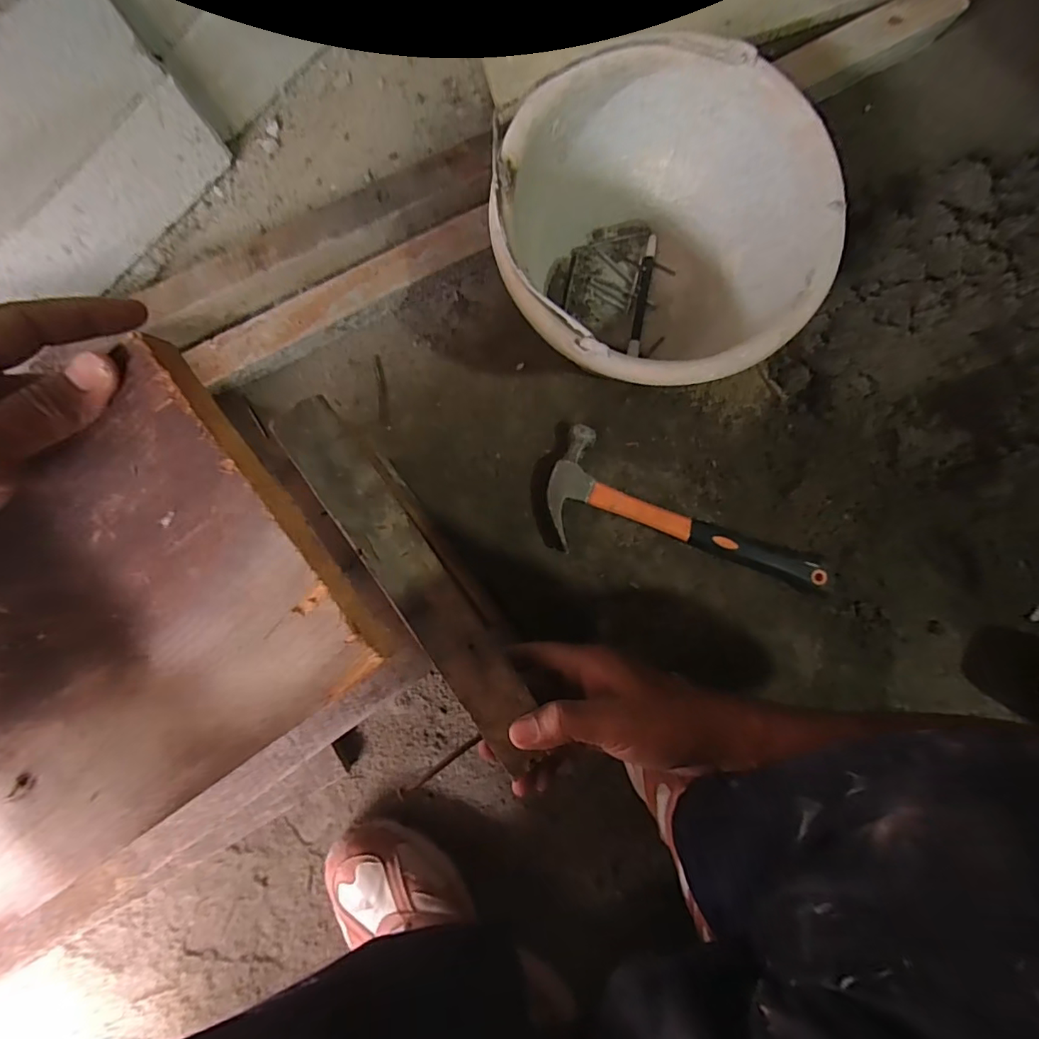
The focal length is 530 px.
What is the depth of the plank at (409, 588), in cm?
32.3
